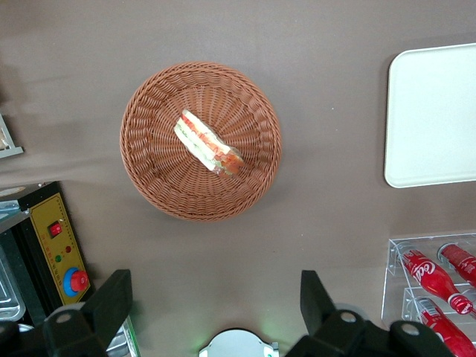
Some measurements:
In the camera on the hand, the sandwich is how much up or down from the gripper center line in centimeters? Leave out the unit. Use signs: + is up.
6.3
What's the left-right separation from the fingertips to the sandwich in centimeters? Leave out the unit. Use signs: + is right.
-3.8
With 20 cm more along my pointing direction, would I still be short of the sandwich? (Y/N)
Y.
